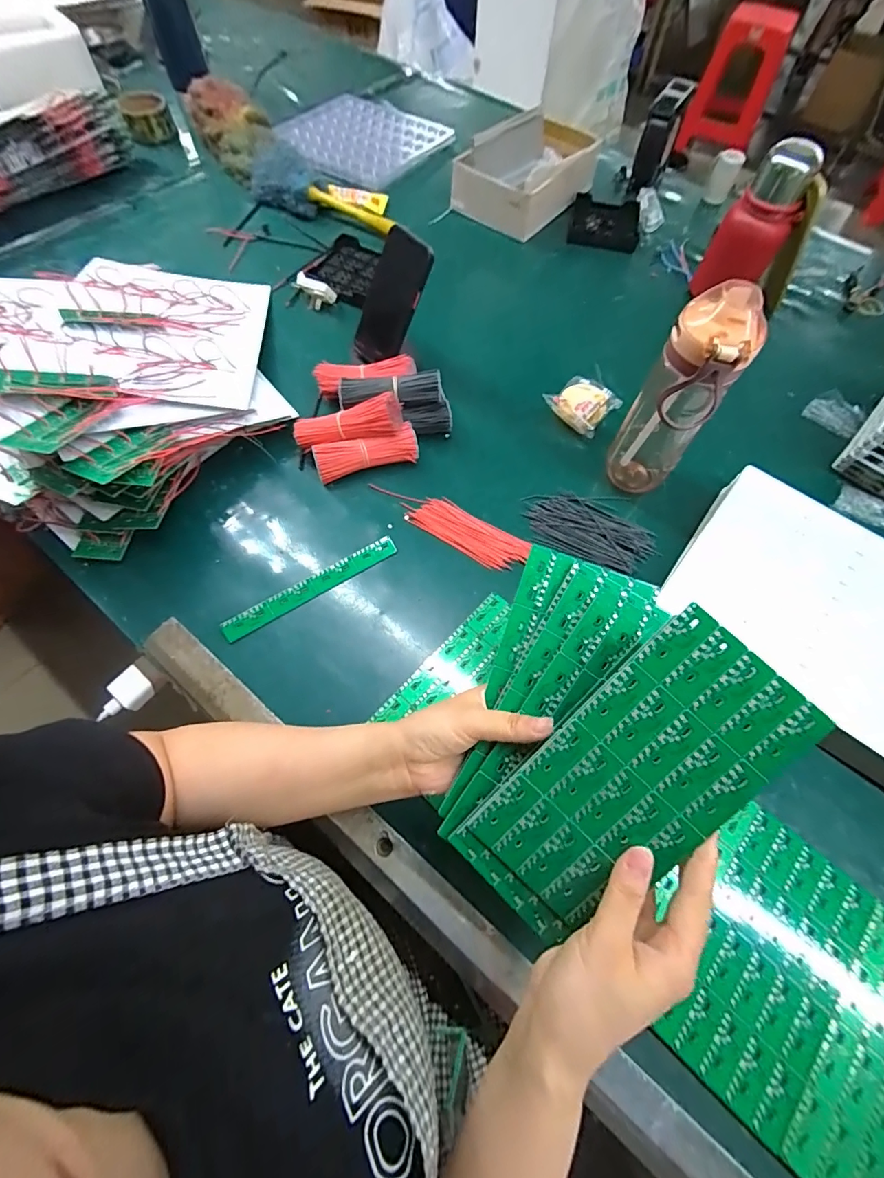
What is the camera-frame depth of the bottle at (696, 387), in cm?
45.9
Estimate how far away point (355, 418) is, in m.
0.510
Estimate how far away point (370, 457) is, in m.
0.518
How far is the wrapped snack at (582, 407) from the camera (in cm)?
59.0
